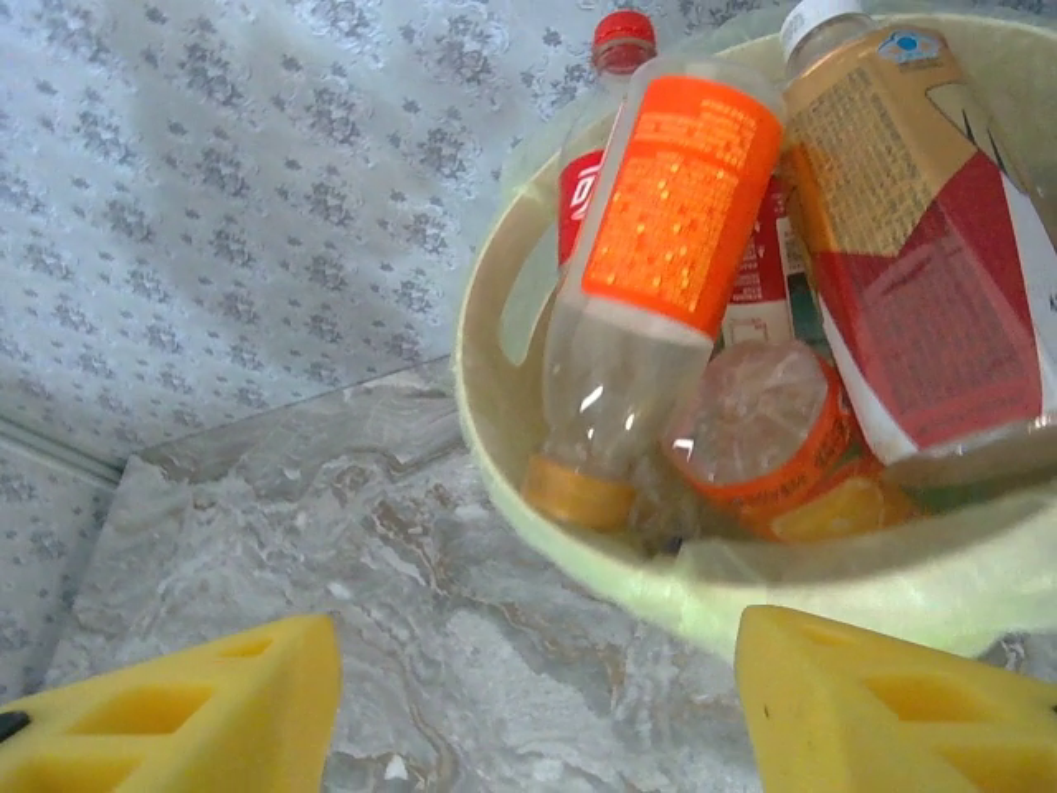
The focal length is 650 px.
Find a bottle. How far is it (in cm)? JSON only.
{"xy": [691, 157], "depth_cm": 20.1}
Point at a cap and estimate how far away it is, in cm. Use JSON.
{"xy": [570, 496], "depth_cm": 21.4}
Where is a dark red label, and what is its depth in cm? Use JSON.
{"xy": [573, 189], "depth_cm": 28.0}
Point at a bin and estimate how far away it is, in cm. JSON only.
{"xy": [960, 579], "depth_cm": 15.8}
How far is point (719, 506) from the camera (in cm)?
22.0
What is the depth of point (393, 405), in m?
0.732
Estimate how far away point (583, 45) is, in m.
0.444
